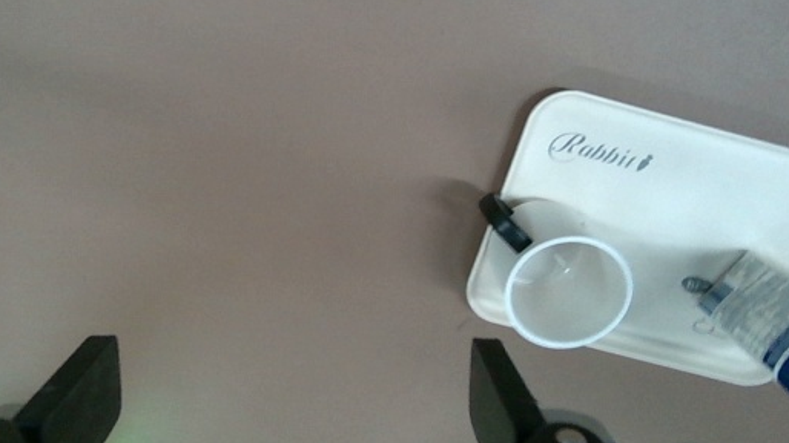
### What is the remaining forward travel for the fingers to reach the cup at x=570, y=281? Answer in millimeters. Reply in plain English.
Along the tool axis, the cup at x=570, y=281 sits beyond the tool tip by 357 mm.

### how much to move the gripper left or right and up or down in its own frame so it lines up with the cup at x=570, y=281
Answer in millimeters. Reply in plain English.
The sideways and vertical offset from the gripper's axis to the cup at x=570, y=281 is 222 mm to the right and 90 mm down.

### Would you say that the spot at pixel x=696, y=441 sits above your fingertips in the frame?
No.

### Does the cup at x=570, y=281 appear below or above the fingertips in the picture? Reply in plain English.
The cup at x=570, y=281 appears above the fingertips in the picture.

